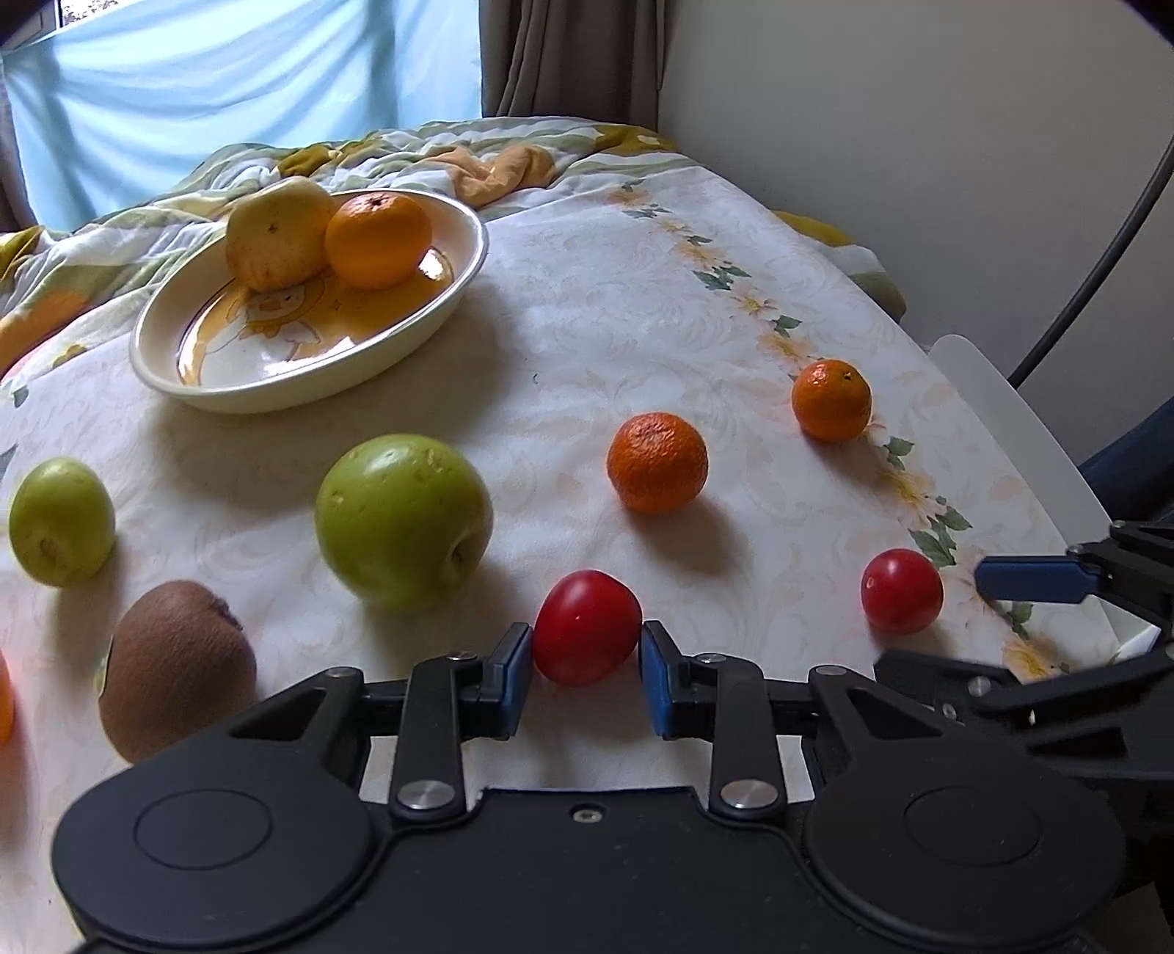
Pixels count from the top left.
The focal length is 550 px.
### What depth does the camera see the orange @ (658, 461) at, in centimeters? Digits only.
17.8

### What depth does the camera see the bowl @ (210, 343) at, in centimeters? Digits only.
23.0

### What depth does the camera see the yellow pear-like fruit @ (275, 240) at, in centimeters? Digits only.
22.4

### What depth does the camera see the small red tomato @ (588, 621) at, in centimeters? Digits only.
13.9

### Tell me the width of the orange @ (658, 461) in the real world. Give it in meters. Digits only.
0.034

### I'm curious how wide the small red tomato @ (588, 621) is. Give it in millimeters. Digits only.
26

